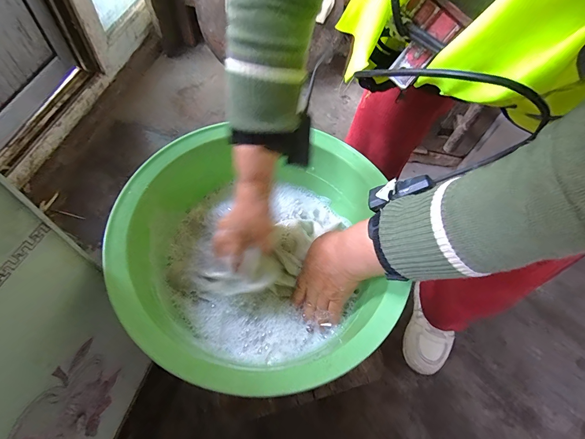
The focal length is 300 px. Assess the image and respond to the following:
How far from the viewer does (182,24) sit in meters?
1.241

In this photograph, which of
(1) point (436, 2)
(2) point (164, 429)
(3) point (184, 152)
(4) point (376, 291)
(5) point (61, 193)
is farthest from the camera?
(5) point (61, 193)

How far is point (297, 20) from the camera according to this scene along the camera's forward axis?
11.37 inches

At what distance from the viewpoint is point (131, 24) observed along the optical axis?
3.711 ft

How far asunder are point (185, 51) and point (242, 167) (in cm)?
122.6

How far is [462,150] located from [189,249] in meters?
0.955

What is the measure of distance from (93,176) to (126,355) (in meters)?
0.675

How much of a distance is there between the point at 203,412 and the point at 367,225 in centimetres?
57.2

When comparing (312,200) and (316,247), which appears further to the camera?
(312,200)

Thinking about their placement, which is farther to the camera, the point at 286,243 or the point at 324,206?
the point at 324,206

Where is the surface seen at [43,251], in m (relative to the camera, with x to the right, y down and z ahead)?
(-0.222, 0.028, 0.271)

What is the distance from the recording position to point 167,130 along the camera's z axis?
1069 mm

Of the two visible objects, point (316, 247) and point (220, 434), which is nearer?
point (316, 247)

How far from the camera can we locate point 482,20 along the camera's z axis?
179 millimetres

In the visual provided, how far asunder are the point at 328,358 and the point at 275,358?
4.22 inches

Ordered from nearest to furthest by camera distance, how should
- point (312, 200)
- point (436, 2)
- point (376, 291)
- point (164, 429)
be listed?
1. point (436, 2)
2. point (376, 291)
3. point (312, 200)
4. point (164, 429)

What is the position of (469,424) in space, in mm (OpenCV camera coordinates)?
(383, 443, 658)

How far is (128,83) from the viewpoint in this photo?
1136 mm

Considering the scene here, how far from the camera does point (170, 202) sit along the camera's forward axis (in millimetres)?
443

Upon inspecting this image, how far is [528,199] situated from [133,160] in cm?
107.8

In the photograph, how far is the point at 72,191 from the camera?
88.1 centimetres

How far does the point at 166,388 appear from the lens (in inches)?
25.75

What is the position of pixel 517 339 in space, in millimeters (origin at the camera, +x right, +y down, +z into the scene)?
(577, 307, 782)
